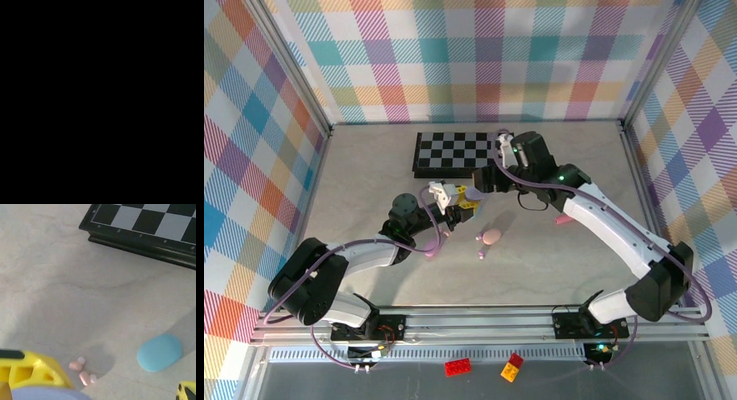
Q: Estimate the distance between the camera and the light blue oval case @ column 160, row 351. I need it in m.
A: 0.316 m
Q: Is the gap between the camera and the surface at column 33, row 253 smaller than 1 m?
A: yes
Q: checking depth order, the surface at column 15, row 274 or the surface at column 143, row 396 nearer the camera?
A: the surface at column 143, row 396
